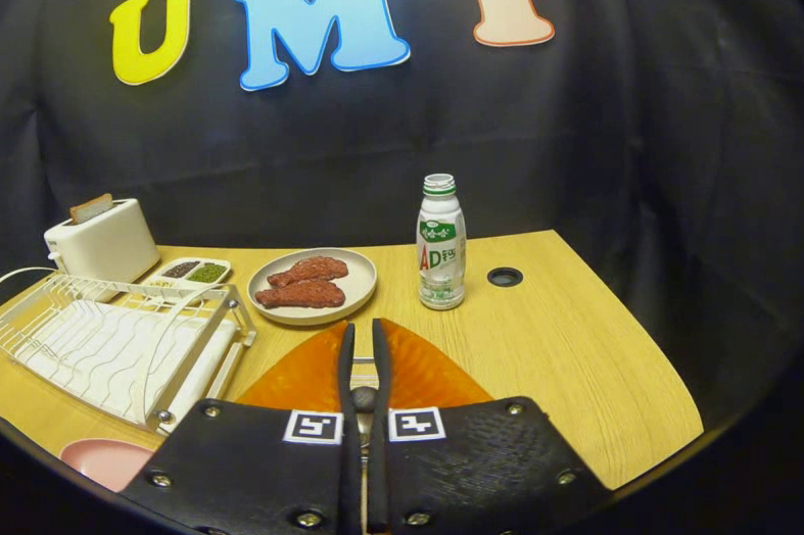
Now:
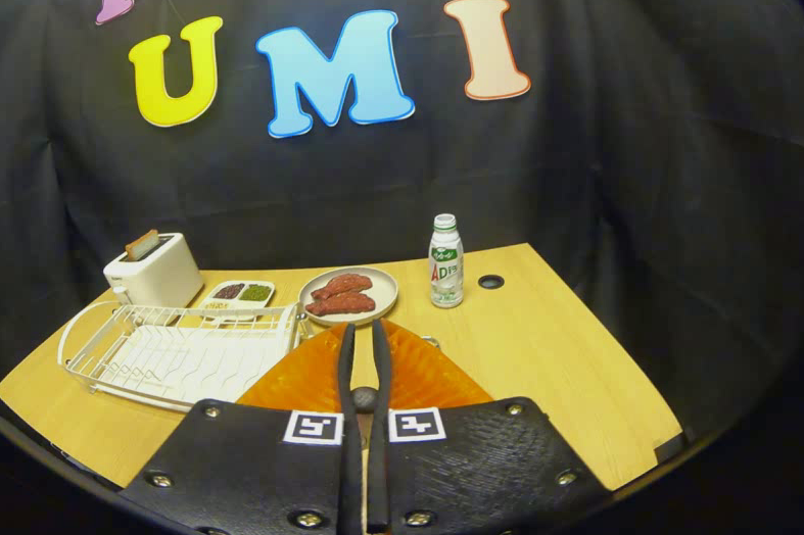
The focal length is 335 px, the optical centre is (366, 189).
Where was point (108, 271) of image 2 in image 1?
[48, 234]
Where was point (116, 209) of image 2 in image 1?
[86, 176]
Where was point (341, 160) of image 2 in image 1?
[322, 117]
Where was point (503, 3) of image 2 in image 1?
out of view
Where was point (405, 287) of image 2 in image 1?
[388, 279]
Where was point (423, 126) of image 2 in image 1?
[422, 77]
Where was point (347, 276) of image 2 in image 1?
[318, 259]
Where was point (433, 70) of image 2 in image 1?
[434, 13]
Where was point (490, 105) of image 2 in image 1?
[505, 55]
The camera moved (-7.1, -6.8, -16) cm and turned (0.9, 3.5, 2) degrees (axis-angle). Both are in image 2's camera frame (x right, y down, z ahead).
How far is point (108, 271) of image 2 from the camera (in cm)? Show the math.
In image 1: (48, 234)
Lens distortion: too large to triangulate
Depth by eye ≈ 53.0 cm
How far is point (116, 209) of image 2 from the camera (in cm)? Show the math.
In image 1: (86, 176)
Lens distortion: too large to triangulate
Depth by eye ≈ 83.1 cm
